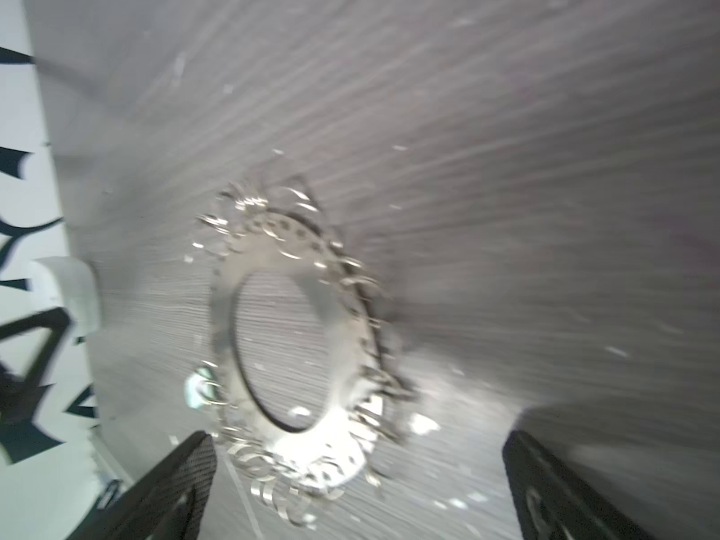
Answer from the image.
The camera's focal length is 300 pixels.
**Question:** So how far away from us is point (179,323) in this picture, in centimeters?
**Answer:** 24.3

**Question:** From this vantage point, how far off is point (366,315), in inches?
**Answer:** 5.0

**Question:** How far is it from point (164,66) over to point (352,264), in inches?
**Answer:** 7.8

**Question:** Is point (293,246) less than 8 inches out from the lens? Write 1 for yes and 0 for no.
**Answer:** 1

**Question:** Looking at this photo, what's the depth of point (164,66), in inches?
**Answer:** 8.2

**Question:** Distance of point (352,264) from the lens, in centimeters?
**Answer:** 12.8

